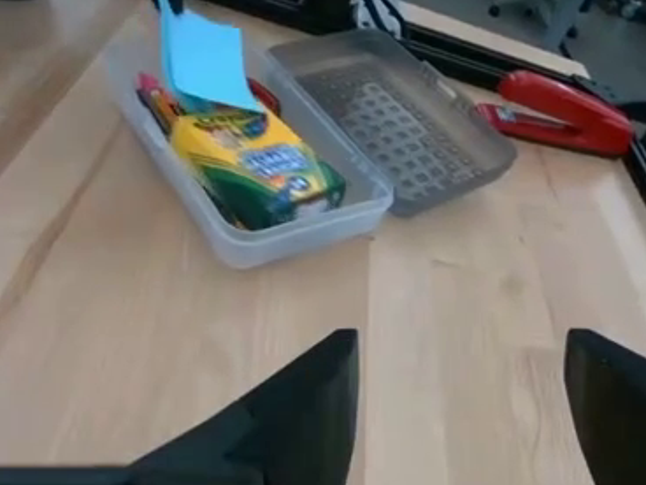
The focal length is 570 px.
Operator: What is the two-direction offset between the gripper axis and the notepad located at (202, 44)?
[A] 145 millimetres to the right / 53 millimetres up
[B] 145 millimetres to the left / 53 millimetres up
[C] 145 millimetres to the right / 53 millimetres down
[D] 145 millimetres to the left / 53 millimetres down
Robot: B
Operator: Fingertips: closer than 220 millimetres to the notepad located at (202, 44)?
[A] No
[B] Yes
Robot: A
